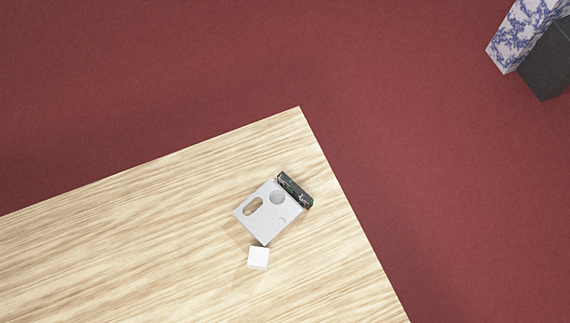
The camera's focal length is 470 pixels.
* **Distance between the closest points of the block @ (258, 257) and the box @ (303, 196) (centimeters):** 14.5
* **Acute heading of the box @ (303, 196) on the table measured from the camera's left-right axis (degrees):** 45
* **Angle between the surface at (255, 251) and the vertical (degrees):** 90
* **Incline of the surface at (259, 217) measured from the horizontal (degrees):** 0
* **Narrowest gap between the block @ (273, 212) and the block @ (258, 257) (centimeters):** 0.6
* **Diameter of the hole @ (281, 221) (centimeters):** 2.3
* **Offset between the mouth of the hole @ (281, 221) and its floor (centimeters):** 0.4
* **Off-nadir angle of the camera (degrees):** 25
